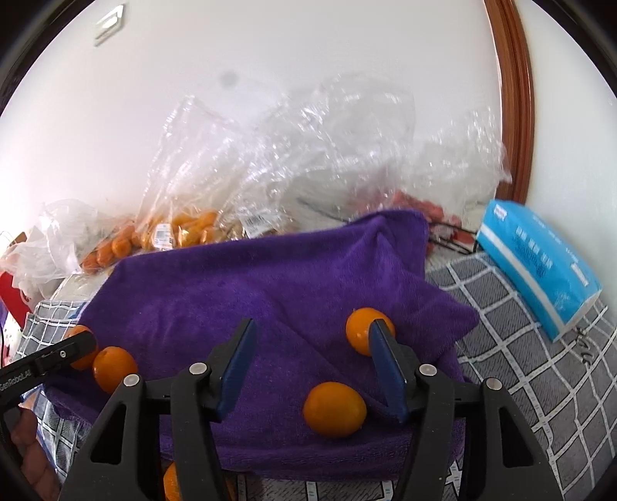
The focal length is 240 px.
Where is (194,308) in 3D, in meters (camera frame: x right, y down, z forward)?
(-0.116, 0.045, 0.212)

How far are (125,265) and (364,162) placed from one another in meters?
0.31

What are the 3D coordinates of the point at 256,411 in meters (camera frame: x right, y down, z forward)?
(-0.036, 0.096, 0.129)

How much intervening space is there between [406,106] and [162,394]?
0.806ft

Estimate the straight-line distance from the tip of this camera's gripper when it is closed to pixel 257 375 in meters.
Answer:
0.06

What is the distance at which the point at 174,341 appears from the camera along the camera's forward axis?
0.18 m

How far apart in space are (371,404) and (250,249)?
18.8cm

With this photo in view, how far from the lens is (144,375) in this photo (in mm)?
148

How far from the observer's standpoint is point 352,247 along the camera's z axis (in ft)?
0.77

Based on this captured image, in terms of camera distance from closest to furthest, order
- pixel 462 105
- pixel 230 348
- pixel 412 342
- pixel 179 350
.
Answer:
pixel 230 348
pixel 412 342
pixel 179 350
pixel 462 105

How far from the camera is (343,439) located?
10.7cm

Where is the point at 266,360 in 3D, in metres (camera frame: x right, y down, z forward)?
(-0.034, 0.072, 0.162)

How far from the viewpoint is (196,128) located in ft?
0.85

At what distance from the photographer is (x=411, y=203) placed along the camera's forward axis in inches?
11.43

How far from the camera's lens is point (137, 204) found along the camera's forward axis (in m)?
0.37

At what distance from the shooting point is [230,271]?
9.69 inches

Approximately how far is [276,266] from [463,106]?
430mm

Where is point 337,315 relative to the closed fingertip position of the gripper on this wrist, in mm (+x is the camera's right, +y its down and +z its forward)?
(19, 7, 63)

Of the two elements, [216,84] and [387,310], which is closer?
[387,310]

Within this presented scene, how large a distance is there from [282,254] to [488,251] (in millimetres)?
231

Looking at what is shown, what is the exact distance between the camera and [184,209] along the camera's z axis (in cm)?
30.4

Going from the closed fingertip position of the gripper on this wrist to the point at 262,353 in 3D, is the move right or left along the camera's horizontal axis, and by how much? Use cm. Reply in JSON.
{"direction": "left", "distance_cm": 3.9}

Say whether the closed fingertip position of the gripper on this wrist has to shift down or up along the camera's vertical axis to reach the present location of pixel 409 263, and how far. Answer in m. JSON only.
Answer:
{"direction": "up", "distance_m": 0.036}

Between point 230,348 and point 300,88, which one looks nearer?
point 230,348

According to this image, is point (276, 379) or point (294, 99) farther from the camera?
point (294, 99)

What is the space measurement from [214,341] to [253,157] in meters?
0.23

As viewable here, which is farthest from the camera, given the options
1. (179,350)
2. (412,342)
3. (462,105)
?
(462,105)
